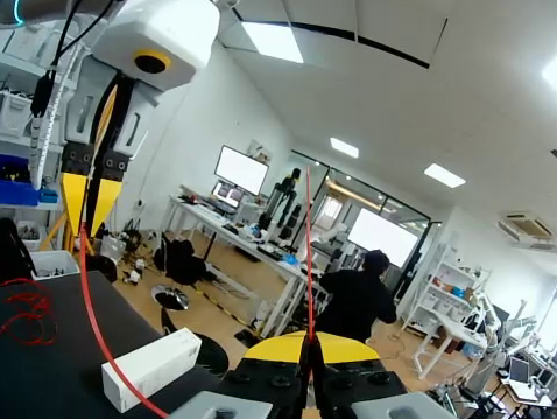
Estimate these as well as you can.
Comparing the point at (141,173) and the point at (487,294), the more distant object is the point at (487,294).
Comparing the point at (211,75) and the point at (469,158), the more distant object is the point at (211,75).
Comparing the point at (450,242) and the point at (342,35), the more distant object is the point at (450,242).
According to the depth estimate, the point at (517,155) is 1.44 metres from the camera.
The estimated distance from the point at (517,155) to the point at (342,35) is 1.95 metres.
